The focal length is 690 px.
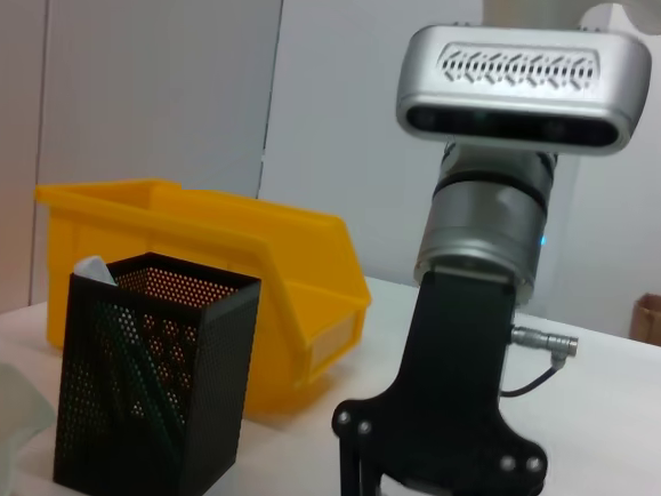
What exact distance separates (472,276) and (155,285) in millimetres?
200

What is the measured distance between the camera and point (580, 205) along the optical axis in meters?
2.536

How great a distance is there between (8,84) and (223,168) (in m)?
0.340

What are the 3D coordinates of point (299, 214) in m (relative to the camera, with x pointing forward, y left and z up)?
(0.559, 0.025, 0.027)

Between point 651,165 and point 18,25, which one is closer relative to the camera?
point 18,25

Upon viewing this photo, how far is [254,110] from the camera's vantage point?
89.7 cm

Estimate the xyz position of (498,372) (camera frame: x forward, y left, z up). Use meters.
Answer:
(0.258, -0.062, -0.046)

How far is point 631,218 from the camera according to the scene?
8.168ft

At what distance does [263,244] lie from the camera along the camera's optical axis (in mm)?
425

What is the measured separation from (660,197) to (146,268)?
94.99 inches

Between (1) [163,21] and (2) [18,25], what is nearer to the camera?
(2) [18,25]

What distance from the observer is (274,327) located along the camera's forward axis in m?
0.436

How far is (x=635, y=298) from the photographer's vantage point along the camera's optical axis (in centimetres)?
252.4

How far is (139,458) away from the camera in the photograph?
334 millimetres

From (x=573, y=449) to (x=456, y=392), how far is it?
27.1 centimetres

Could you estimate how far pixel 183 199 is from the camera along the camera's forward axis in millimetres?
592

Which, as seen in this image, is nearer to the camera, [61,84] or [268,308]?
[268,308]

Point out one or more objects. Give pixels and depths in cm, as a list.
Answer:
- pen holder [151, 429]: 33.0 cm
- yellow bin [272, 280]: 42.9 cm
